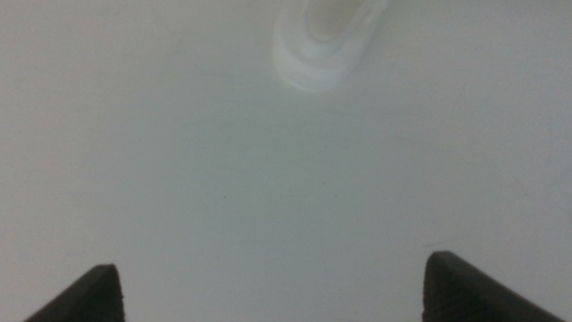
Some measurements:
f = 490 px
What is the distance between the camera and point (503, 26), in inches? Point (503, 26) sits about 11.0 in away.
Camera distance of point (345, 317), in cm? Somewhere near 26.8 cm.
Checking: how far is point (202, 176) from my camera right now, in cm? The camera is 26.9 cm from point (202, 176).
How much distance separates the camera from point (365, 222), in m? The depth is 0.271 m.
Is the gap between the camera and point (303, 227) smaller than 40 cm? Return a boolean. True
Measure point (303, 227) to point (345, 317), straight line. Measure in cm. Around 5.3 cm.
